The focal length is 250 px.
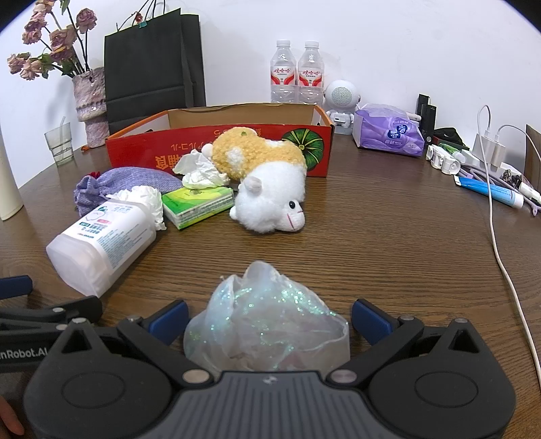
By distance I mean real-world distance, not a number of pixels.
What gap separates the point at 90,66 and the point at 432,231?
94.8 centimetres

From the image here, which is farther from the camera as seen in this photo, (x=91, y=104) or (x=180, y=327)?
(x=91, y=104)

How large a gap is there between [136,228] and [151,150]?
0.572ft

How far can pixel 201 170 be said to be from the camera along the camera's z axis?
0.753ft

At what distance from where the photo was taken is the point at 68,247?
0.458 feet

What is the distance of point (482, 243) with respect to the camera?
208 millimetres

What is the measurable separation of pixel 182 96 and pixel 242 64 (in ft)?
0.587

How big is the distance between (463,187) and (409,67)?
1.206ft

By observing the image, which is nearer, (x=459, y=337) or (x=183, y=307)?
(x=459, y=337)

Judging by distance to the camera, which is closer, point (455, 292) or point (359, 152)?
point (455, 292)

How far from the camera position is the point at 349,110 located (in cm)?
50.4

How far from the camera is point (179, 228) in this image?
0.220m

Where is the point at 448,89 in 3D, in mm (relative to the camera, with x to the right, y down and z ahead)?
(473, -409, 450)

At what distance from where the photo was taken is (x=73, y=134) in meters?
0.627

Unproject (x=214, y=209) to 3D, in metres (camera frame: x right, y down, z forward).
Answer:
(-0.055, -0.032, 0.237)

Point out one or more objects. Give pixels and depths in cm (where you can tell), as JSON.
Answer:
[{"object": "purple cloth pouch", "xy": [128, 186]}, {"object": "red cardboard box", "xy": [189, 149]}, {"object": "white cable", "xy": [495, 247]}, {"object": "plush hamster", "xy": [267, 182], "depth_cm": 19.6}, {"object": "green tissue pack", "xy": [196, 204], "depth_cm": 22.2}, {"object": "glittery sheer bag", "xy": [267, 321]}]

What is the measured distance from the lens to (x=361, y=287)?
0.169 meters

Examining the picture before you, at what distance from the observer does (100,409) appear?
0.118 feet
